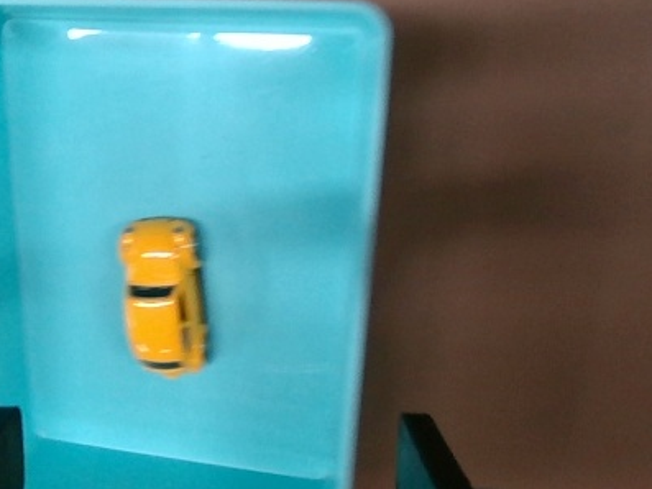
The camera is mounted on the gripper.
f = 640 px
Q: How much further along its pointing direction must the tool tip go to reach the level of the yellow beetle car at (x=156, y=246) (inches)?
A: Something like 8.7 inches.
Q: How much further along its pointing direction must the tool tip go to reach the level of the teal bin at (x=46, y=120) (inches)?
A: Something like 9.8 inches.
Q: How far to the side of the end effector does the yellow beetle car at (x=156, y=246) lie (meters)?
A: It comes to 0.047 meters left.
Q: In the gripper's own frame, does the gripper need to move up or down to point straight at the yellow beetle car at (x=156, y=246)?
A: It's up.
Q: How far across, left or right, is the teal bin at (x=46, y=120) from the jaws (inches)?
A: 4.7 inches left, approximately.
